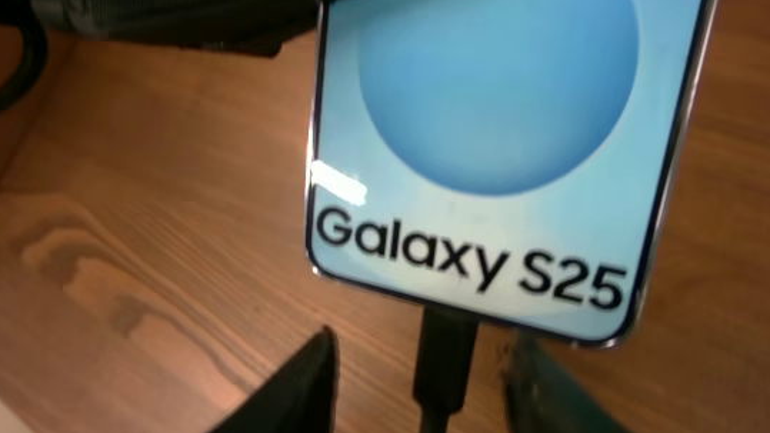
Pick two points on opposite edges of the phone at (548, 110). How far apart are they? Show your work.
Actual size ≈ 6.9 cm
Endpoints: (321, 54), (679, 142)
Size in pixels = sqrt((679 - 321)^2 + (142 - 54)^2) = 369 px
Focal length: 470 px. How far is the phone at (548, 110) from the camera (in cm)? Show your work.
Depth = focal length * actual size / size in pixels = 470 * 6.9 / 369 = 8.8 cm
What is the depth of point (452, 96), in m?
0.09
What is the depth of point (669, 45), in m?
0.08
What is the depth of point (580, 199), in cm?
8.5
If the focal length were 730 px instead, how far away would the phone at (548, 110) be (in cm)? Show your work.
Depth = focal length * actual size / size in pixels = 730 * 6.9 / 369 = 13.7 cm
